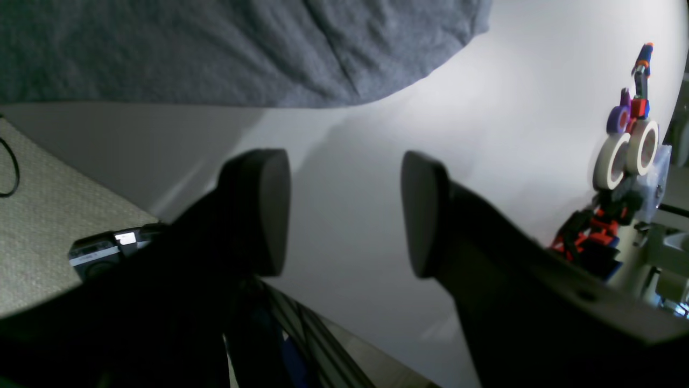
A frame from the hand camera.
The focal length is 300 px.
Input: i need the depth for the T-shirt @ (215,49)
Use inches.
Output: ~7.2 inches
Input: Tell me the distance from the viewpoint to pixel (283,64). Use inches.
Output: ~8.3 inches
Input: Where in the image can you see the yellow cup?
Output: I'd need a view that shows the yellow cup, and this one doesn't.
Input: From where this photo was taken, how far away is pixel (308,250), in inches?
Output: ~10.6 inches
